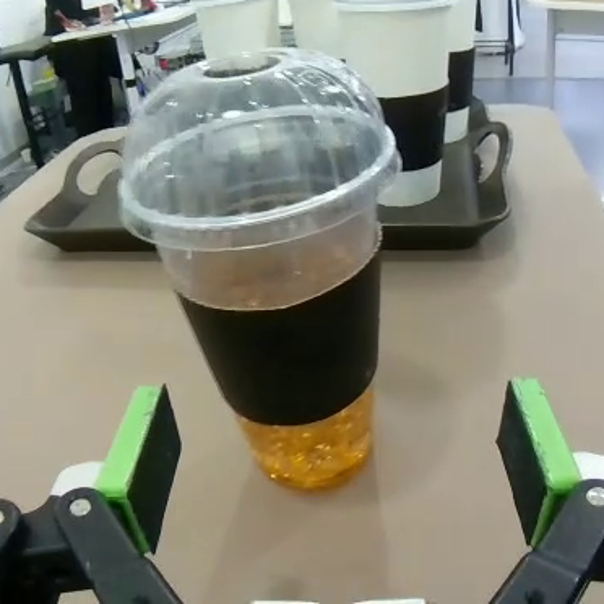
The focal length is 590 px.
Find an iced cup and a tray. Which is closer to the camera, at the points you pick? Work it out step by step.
Iced cup: pixel (260, 158), depth ≈ 16.2 cm
Tray: pixel (80, 231), depth ≈ 42.5 cm
Depths: 16.2 < 42.5
Closer to the camera: iced cup
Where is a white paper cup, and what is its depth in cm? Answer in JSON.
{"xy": [395, 20], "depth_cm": 37.1}
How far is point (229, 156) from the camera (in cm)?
16.3
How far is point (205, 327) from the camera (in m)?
0.194
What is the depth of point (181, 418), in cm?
28.9
